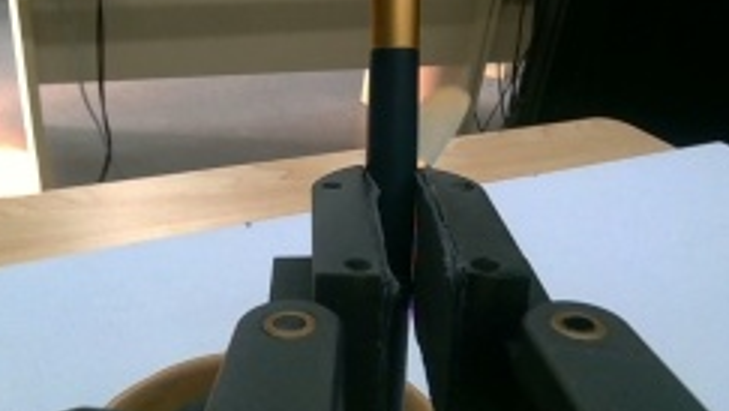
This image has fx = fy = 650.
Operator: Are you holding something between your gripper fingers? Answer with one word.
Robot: Yes
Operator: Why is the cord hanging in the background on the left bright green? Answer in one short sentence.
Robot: The cord hanging on the left isn't green; it is black.
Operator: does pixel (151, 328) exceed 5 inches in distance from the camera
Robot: yes
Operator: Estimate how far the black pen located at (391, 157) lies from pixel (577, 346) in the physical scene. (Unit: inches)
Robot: 1.9 inches
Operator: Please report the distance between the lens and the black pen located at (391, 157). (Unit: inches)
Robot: 4.3 inches
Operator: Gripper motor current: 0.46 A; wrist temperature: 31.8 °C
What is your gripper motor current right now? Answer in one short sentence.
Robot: My gripper motor current is 0.46 A.
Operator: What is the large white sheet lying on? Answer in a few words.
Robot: On a wooden table
